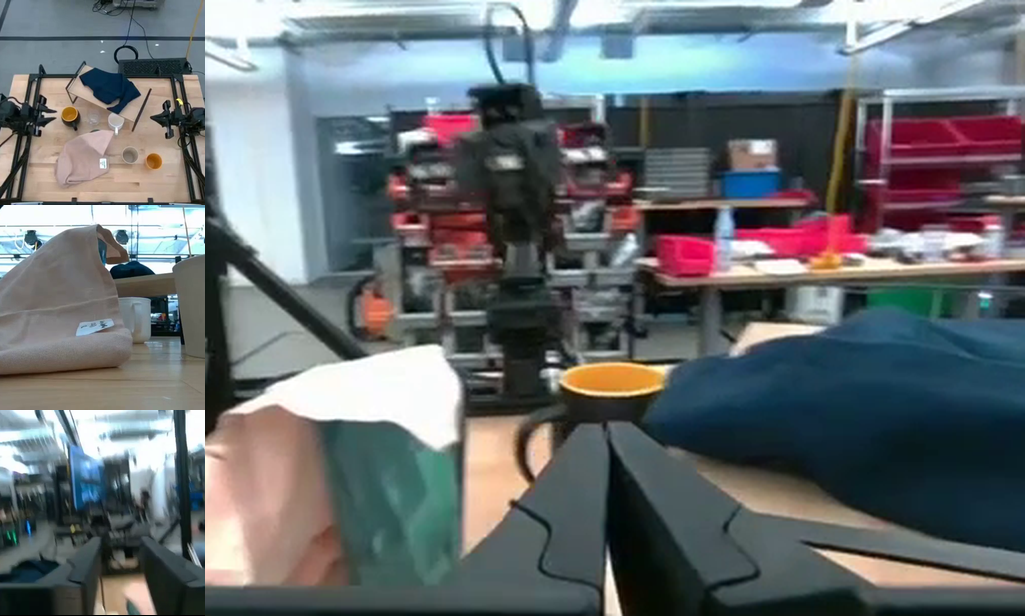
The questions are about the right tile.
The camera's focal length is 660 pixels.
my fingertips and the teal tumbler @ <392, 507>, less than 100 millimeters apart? Nope
